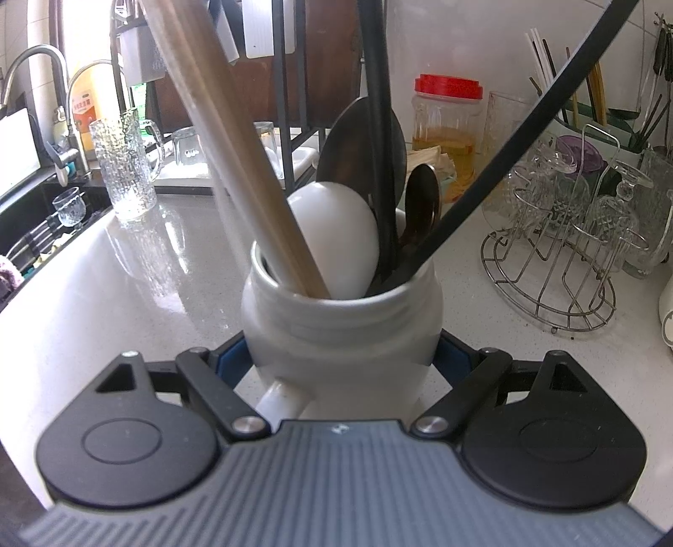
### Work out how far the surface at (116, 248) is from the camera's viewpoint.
Approximately 12.9 in.

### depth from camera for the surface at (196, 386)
Approximately 2.6 in.

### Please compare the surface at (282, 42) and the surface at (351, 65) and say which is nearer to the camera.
The surface at (282, 42).

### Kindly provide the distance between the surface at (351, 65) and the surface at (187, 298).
Approximately 13.8 in.

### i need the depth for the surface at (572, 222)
Approximately 10.3 in.

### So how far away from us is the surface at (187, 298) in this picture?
Approximately 10.3 in.

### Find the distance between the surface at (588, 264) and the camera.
Approximately 11.0 in.

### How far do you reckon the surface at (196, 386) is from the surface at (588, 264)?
Approximately 15.5 in.

